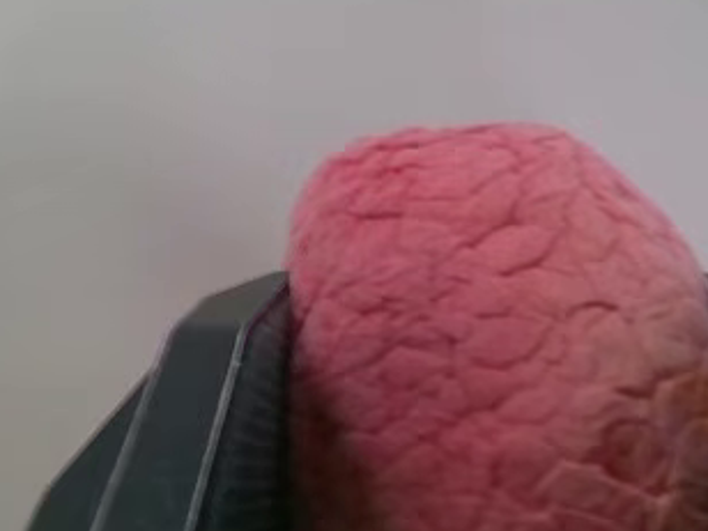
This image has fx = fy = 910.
The scene depth at the point at <398, 481> is 7.4 cm.
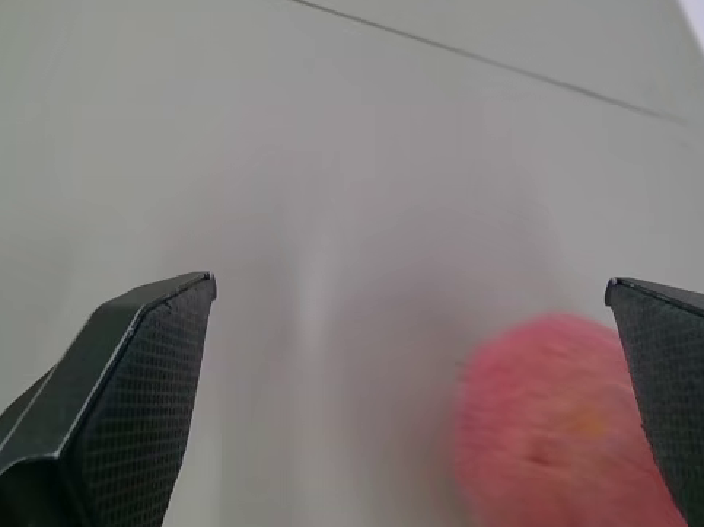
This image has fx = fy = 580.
The scene depth at the point at <618, 297> is 10.0 cm.
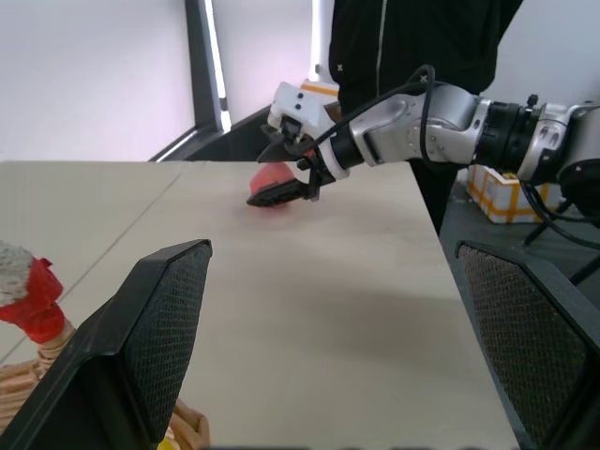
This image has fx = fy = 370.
The scene depth at the peach at <273, 174> is 47.6 cm.
